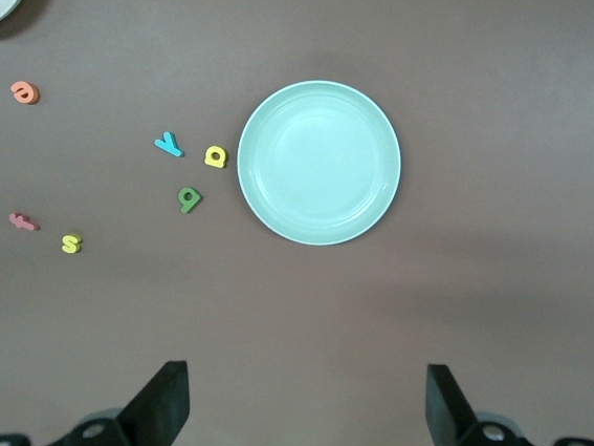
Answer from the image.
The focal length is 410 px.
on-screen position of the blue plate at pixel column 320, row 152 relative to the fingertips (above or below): Above.
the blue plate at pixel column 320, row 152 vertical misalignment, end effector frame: Up: 11.0 centimeters.
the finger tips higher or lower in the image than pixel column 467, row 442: Higher.
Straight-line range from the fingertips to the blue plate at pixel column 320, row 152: 37.8 centimeters.
